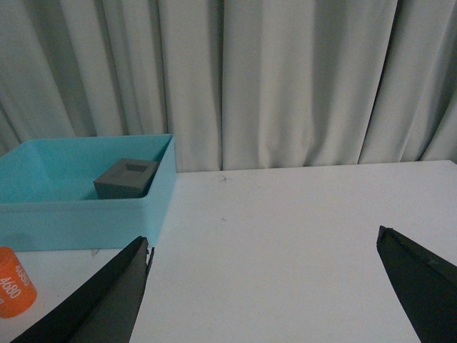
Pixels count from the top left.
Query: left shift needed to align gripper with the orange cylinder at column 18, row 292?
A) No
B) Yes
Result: B
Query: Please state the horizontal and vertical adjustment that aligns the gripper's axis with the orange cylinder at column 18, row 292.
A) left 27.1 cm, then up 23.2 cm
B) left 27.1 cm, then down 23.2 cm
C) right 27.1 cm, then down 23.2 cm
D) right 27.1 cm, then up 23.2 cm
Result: B
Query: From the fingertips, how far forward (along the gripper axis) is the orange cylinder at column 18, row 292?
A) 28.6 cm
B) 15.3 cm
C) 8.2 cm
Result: B
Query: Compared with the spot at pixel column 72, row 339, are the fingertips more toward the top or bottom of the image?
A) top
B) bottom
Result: A
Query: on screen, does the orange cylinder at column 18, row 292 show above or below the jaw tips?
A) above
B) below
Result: B
